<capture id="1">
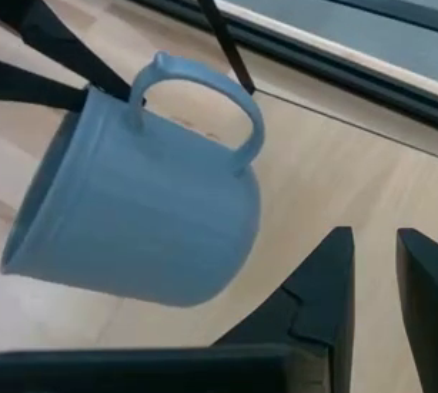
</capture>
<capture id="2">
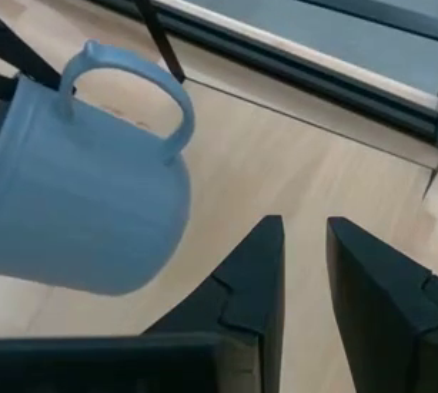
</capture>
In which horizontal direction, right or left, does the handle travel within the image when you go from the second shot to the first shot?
right
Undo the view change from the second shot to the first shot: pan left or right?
right
